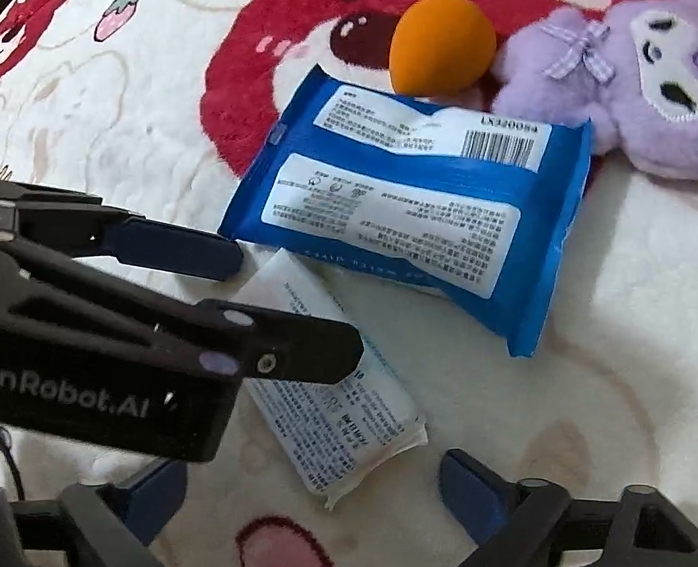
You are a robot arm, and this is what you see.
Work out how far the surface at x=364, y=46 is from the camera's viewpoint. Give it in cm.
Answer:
21.8 centimetres
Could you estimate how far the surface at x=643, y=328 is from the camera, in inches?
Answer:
5.3 inches
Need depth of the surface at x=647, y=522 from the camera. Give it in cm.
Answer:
7.2 centimetres
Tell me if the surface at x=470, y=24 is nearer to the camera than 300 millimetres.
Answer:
yes
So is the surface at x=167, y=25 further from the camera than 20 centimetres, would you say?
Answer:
yes
